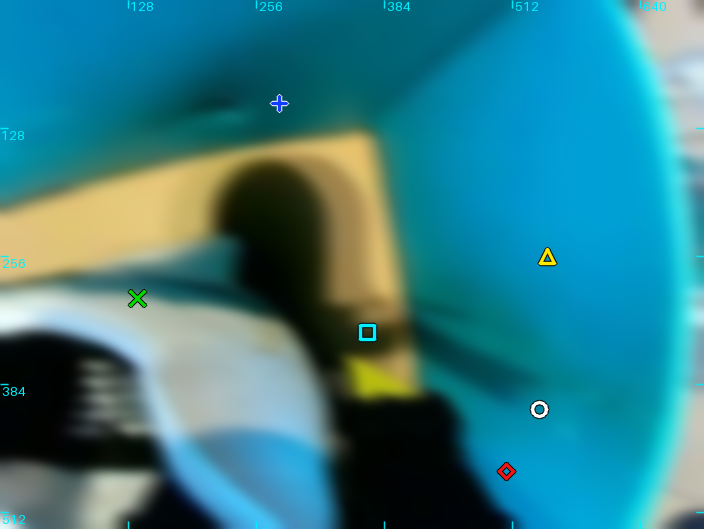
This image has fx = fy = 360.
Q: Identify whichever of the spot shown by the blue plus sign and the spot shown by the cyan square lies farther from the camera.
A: My answer is the spot shown by the cyan square.
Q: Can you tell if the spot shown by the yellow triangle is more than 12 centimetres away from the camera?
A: no
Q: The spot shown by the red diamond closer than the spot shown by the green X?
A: no
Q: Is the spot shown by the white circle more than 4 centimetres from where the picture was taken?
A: yes
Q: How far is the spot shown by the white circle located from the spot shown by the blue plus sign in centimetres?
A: Straight line: 13.1 centimetres.
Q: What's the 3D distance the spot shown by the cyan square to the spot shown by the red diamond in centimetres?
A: About 9.3 centimetres apart.
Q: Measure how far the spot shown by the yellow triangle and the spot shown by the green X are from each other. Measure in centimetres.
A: Close to 10.1 centimetres.
